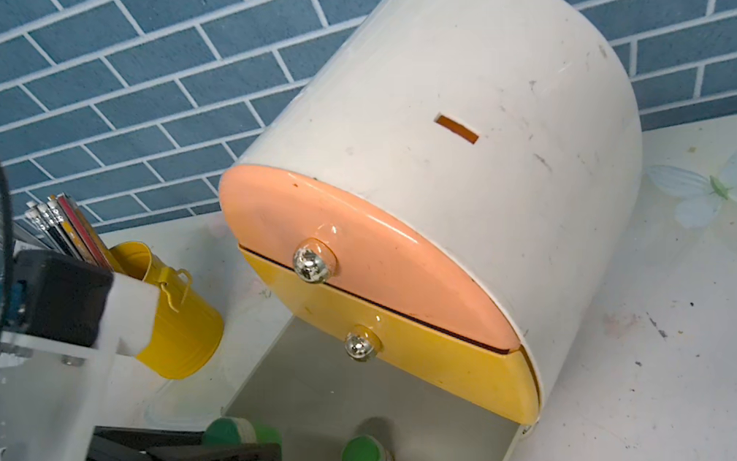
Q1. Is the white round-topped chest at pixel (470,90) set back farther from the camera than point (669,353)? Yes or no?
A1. no

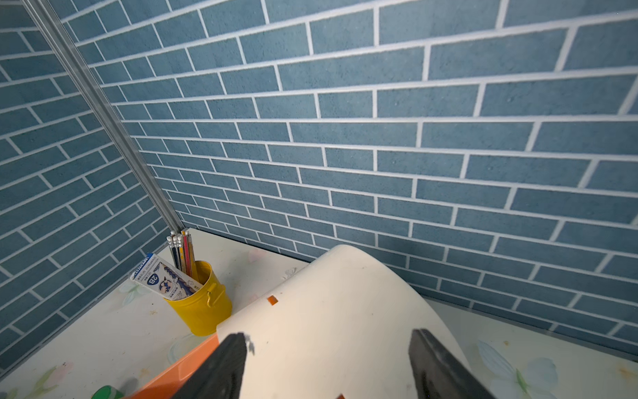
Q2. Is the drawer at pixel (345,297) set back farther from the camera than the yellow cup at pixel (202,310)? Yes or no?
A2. no

